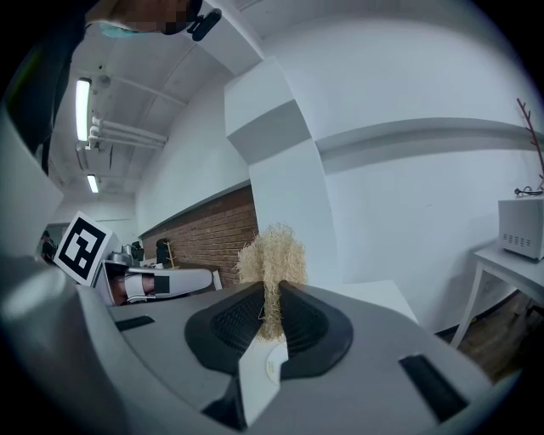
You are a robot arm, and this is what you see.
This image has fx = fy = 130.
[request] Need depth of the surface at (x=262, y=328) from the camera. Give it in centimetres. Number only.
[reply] 9.7
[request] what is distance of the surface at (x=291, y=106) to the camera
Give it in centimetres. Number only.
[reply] 45.6
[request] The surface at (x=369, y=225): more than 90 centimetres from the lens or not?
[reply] No.
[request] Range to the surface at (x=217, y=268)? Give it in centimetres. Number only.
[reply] 118.0
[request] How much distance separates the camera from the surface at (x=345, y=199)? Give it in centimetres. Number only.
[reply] 65.1
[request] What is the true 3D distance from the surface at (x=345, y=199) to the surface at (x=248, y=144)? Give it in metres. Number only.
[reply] 0.607
